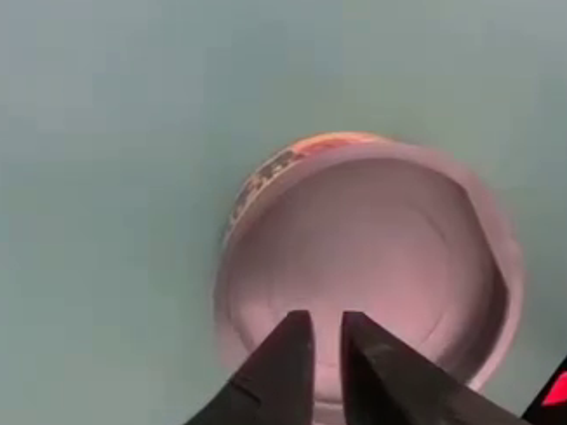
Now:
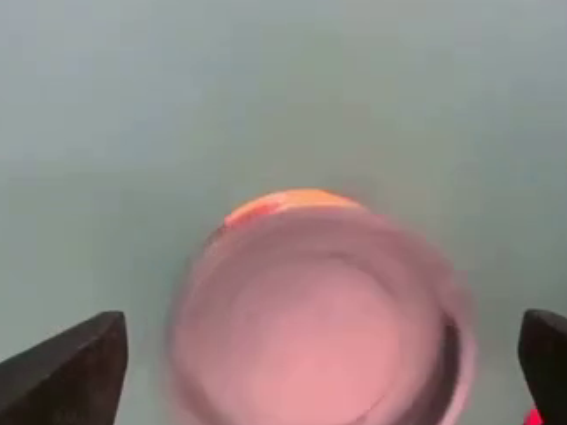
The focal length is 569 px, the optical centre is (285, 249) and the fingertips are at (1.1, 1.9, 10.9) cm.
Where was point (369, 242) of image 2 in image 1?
[425, 183]
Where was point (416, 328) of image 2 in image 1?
[466, 271]
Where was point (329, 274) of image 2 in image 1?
[382, 212]
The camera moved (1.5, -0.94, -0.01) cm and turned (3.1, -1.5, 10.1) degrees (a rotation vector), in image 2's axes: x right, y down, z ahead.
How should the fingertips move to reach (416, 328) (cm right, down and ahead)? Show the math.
Same point in image 1: (466, 271)
Lens distortion: small
Corrected for the turn = (466, 271) rotated by (-3.1, 1.5, -10.1) degrees = (487, 268)
Parallax in x = 487 − 416 = 71 px
Pixels from centre = 487 − 285 = 202 px
Depth = (focal length × move right − pixels from centre × move ahead) / parallax = (569 × 1.5 − 202 × (-0.01)) / 71 = (853.5 − (-2.02)) / 71 = 855.52 / 71 = 12.0 cm
Right of the camera = (x − centre x) × depth / focal length = (416 − 285) × 12.0 / 569 = 2.8 cm
Down from the camera = (y − centre y) × depth / focal length = (328 − 249) × 12.0 / 569 = 1.7 cm
From the fingertips = (right, down, depth) − fingertips = (2.8, 1.7, 12.0) − (1.1, 1.9, 10.9) = (1.7, -0.2, 1.1) cm
If I closed now, would that point be between the fingertips? maybe
